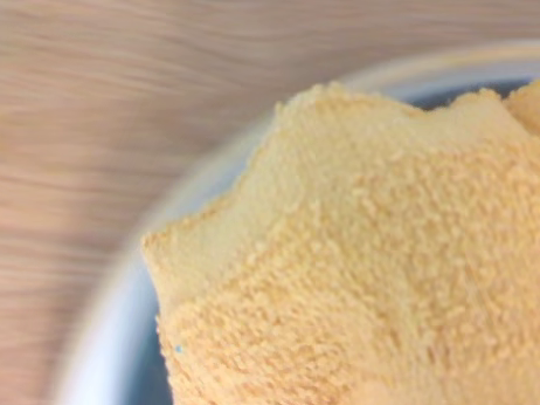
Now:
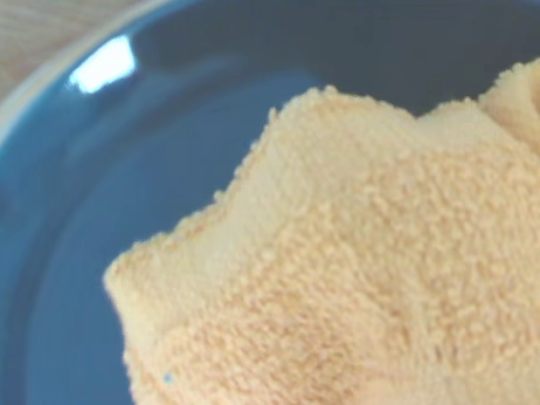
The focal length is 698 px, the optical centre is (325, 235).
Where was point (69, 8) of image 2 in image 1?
[222, 67]
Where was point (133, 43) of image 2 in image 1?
hidden
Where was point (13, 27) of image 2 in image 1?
[164, 83]
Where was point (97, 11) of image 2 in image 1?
[251, 70]
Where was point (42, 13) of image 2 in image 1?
[194, 71]
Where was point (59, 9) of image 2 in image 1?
[211, 68]
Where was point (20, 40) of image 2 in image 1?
[171, 97]
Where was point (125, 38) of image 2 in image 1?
hidden
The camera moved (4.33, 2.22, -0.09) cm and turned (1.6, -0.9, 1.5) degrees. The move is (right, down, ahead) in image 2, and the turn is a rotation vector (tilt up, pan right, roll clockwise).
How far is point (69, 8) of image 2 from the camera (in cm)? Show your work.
In image 1: (222, 67)
Lens distortion: small
Without the rotation = (222, 67) rotated by (-1.6, 0.9, -1.5) degrees = (230, 90)
Disparity in x = 230 − 69 = 161 px
Pixels from centre = 230 − 325 = -95 px
Depth = (focal length × move right − pixels from centre × move ahead) ÷ disparity = (698 × 4.33 − (-95) × (-0.09)) ÷ 161 = (3022.34 − 8.55) ÷ 161 = 3013.79 ÷ 161 = 18.7 cm
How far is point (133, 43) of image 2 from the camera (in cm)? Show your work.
In image 1: hidden, so can't triangulate
Depth ≈ 18.0 cm
